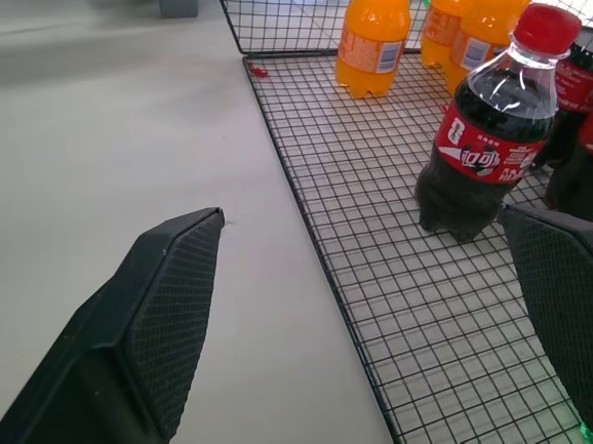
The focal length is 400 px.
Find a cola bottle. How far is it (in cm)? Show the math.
Pixel: (496, 126)
Endpoints: (449, 230), (550, 6)
Apparent size = sqrt((550 - 449)**2 + (230 - 6)**2) = 246 px
Real size ~ 15.3 cm
Distance from the camera = focal length * real size / apparent size = 400 * 15.3 / 246 = 24.9 cm
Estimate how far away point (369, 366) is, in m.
0.226
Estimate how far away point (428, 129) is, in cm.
39.1
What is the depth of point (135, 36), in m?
0.437
